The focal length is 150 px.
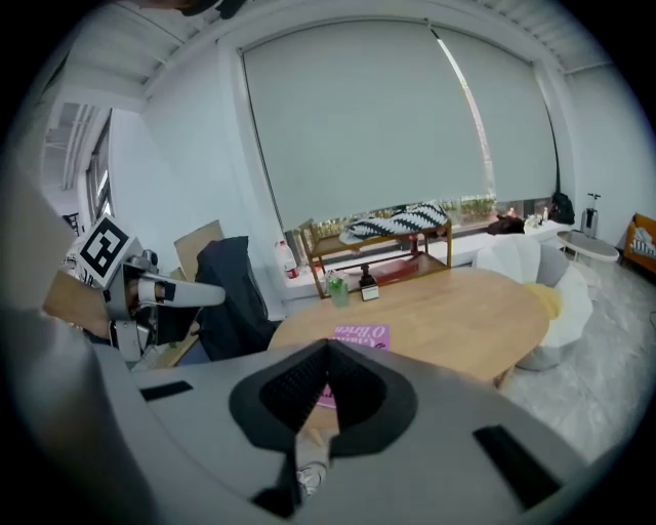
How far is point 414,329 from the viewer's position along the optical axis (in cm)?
40.4

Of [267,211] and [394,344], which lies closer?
[394,344]

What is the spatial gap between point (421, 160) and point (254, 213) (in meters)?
1.194

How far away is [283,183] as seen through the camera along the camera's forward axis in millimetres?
998

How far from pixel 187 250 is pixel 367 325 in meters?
1.444

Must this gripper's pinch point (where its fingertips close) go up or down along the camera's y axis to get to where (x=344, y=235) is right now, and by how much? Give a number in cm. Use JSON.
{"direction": "up", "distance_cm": 19.5}

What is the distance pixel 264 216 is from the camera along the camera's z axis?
36.95 inches

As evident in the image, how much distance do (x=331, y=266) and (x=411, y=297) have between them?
2.534 ft

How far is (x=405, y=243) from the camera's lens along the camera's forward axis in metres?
1.060

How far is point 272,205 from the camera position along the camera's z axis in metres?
1.045

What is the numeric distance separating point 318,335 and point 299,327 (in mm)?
99

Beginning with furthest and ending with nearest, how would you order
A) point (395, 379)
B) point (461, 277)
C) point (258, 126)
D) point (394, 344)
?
point (258, 126), point (461, 277), point (394, 344), point (395, 379)

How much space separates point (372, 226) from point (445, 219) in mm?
333

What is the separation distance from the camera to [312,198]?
1.029 meters

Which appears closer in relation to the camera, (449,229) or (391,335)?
(391,335)

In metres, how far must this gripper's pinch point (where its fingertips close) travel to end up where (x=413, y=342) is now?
0.386

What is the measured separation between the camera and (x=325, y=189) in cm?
99.9

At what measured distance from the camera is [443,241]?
1.128m

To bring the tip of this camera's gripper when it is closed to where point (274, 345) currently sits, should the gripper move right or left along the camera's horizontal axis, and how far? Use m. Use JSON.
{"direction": "left", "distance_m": 0.190}

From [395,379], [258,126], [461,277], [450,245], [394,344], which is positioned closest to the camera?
[395,379]

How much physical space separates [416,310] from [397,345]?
6.41 inches

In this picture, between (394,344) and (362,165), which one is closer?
(394,344)

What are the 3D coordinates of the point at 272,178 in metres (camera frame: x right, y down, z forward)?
(-0.415, -0.608, 0.989)

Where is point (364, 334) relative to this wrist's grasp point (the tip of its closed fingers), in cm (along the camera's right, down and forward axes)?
(10.6, 15.2, 30.4)

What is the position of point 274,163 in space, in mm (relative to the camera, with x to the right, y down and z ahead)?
(-395, -710, 947)

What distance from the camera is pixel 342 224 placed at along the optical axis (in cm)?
111.9

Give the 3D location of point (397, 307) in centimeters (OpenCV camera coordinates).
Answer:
(24.5, 16.0, 51.9)
